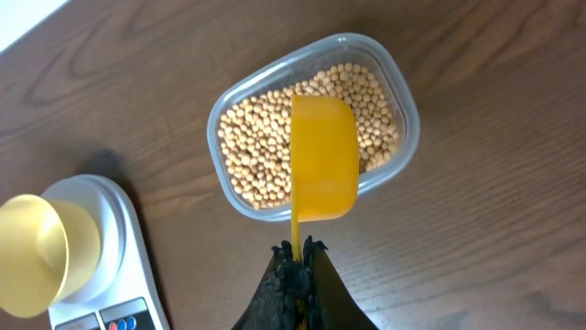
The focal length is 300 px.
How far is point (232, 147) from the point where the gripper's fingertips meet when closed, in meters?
0.167

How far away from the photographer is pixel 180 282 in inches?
12.98

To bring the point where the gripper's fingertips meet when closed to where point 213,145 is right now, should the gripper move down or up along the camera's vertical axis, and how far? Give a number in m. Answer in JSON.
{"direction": "up", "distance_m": 0.050}

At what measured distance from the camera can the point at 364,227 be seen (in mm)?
275

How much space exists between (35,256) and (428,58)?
46.7cm

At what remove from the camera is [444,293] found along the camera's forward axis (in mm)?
251

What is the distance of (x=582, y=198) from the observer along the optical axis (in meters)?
0.229

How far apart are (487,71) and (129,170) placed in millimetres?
394

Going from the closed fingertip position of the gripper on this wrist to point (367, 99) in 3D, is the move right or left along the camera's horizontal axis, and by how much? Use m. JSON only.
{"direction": "right", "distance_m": 0.064}

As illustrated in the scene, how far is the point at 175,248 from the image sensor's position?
33.5 cm

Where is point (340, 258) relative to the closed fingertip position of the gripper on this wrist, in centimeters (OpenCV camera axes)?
(4.7, 5.5, 18.5)

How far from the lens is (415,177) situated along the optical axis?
26.6 centimetres

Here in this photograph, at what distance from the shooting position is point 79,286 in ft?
0.979

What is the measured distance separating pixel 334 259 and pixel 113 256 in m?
0.237

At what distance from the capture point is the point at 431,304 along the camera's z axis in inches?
9.98

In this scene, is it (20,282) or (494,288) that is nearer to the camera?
(494,288)

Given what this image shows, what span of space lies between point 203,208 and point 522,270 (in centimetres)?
29.9

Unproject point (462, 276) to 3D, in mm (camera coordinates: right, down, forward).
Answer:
(146, 95, 248)

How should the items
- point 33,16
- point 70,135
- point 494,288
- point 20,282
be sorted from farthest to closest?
1. point 33,16
2. point 70,135
3. point 20,282
4. point 494,288

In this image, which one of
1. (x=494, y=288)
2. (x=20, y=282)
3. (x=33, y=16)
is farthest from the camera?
(x=33, y=16)

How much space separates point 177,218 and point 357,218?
7.91 inches

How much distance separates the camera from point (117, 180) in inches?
14.49

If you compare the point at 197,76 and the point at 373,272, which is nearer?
the point at 373,272

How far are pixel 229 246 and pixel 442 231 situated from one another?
0.681 ft

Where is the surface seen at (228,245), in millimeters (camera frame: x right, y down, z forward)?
(-66, 87, 316)

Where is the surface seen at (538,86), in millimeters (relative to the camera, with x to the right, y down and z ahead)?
(206, -64, 244)

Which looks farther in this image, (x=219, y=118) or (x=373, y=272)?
(x=373, y=272)
